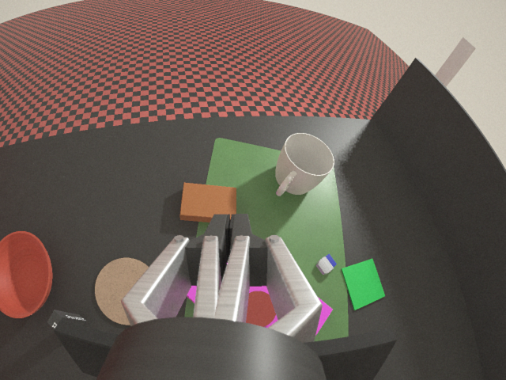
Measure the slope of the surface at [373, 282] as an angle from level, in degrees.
about 0 degrees
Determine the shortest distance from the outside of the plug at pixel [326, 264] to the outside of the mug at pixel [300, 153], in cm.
about 12.0 cm
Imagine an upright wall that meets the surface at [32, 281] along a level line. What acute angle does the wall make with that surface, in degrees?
about 90 degrees
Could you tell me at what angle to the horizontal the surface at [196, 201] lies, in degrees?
about 0 degrees
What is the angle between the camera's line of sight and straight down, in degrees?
about 35 degrees
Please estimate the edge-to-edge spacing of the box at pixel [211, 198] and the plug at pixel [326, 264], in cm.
about 15.3 cm
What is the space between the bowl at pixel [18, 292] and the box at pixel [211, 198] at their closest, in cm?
about 21.2 cm
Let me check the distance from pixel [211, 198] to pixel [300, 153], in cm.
about 20.3 cm
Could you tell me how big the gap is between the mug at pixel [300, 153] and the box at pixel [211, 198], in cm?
about 6.7 cm
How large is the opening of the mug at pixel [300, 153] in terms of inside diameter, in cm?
about 9.2 cm
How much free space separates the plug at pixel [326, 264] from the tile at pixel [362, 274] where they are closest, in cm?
about 1.4 cm
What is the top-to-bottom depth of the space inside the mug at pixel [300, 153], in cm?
about 7.6 cm
